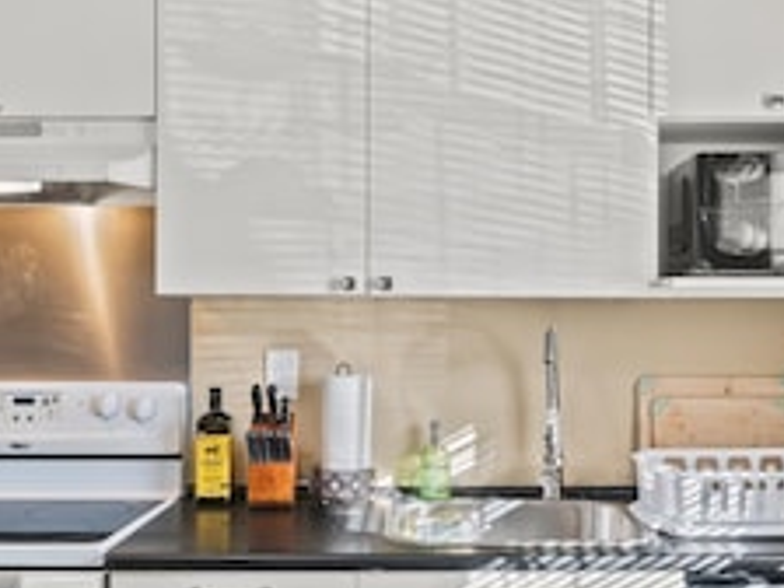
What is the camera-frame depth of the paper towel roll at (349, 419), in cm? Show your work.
Edges: (346, 364), (345, 474)
True size across the view ~ 26.6 cm
Size in the image = sqrt((346 - 345)**2 + (474 - 364)**2) = 110 px
Focal length ~ 1100 px
Depth = focal length * true size / size in the image = 1100 * 26.6 / 110 = 266.0 cm
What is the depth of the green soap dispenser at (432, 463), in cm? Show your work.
Edges: (434, 418), (434, 499)
True size across the view ~ 19.9 cm
Size in the image = 499 - 418 = 81 px
Depth = focal length * true size / size in the image = 1100 * 19.9 / 81 = 270.2 cm
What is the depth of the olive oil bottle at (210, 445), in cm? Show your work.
Edges: (214, 386), (212, 505)
True size across the view ~ 28.7 cm
Size in the image = sqrt((214 - 212)**2 + (505 - 386)**2) = 119 px
Depth = focal length * true size / size in the image = 1100 * 28.7 / 119 = 265.3 cm
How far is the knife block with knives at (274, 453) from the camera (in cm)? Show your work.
Edges: (271, 385), (270, 508)
True size across the view ~ 29.2 cm
Size in the image = sqrt((271 - 270)**2 + (508 - 385)**2) = 123 px
Depth = focal length * true size / size in the image = 1100 * 29.2 / 123 = 261.1 cm
